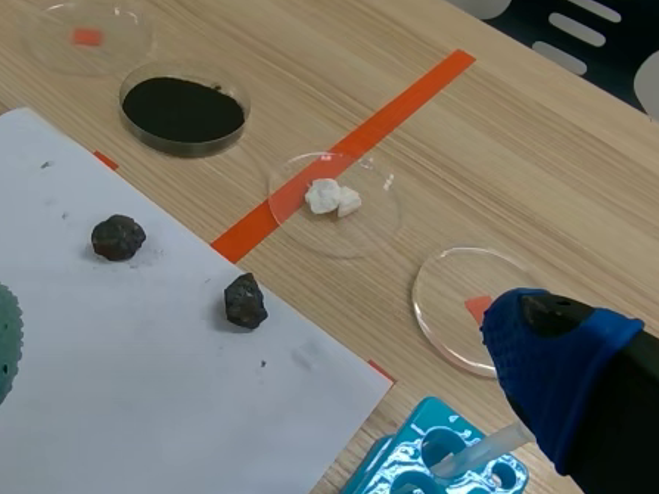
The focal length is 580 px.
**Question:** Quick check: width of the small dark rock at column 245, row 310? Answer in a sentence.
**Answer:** A grasp on the small dark rock at column 245, row 310 requires a jaw opening of about 0.021 m.

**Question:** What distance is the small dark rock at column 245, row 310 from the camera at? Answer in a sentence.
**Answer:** The small dark rock at column 245, row 310 lies at roughly 0.303 m from the camera.

